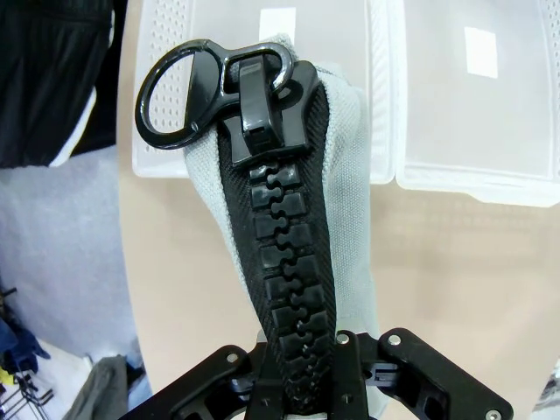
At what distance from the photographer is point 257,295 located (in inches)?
3.31

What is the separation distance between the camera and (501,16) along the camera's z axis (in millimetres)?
229

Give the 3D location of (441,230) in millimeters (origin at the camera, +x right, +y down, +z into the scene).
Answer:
(161, 15, 292)

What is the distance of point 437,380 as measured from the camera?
0.08 meters

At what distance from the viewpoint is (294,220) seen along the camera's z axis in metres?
0.08

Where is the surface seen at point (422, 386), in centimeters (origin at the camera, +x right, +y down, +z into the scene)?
(4.4, 5.3, 8.2)

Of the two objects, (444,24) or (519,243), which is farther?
(519,243)

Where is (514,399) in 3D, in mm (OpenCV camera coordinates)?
(340, 268, 313)

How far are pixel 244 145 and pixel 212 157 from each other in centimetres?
1.2

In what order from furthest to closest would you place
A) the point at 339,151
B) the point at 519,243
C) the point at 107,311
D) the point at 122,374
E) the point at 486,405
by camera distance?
the point at 107,311 > the point at 122,374 > the point at 519,243 > the point at 339,151 > the point at 486,405

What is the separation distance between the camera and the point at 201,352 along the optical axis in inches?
14.61

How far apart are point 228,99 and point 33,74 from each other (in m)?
0.37

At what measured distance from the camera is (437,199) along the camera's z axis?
0.29m

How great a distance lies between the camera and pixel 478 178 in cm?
25.0

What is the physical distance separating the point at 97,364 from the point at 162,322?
1.41 m

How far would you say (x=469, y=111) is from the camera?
0.26 m

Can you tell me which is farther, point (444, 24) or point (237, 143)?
point (444, 24)

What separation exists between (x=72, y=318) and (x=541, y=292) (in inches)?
88.23

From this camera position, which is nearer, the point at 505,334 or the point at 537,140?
the point at 537,140

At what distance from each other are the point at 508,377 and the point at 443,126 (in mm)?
342

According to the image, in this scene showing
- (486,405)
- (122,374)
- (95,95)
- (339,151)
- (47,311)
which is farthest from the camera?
(47,311)

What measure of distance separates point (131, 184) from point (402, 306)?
1.090 ft

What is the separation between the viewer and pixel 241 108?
3.16 inches
